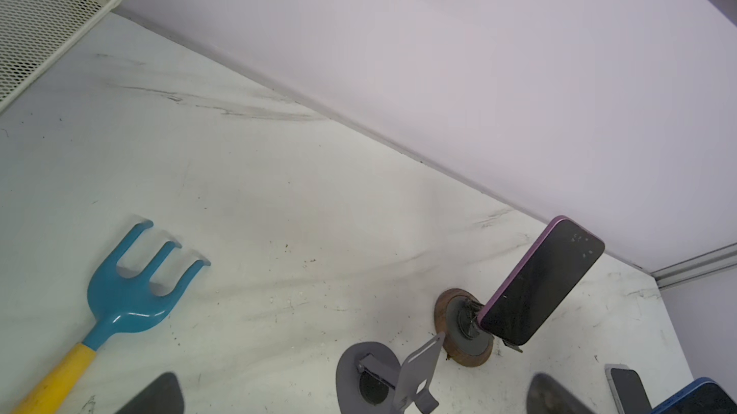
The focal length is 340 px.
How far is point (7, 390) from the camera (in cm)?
24.6
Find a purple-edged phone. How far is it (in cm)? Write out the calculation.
Location: (565, 250)
Edge pixels: (498, 336), (583, 228)
Span in pixels = sqrt((583 - 498)^2 + (336 - 228)^2) = 137 px
Real span ≈ 14.4 cm
Depth = focal length * real span / span in pixels = 340 * 14.4 / 137 = 35.7 cm
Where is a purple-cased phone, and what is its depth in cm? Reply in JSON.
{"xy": [558, 219], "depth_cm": 35.2}
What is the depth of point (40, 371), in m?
0.26
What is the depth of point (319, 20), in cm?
46.1
